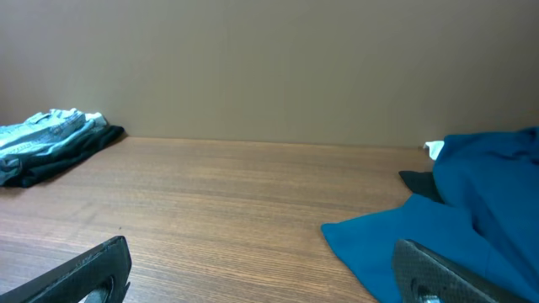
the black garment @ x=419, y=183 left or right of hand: right
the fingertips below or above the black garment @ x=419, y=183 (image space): below
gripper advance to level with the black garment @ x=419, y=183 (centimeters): 32.2
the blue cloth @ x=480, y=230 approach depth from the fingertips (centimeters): 20.2
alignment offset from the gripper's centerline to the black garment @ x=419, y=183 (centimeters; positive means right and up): [25.5, -16.8]
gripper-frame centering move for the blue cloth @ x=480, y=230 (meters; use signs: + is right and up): [0.271, -0.164]
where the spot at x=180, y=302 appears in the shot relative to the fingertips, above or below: below
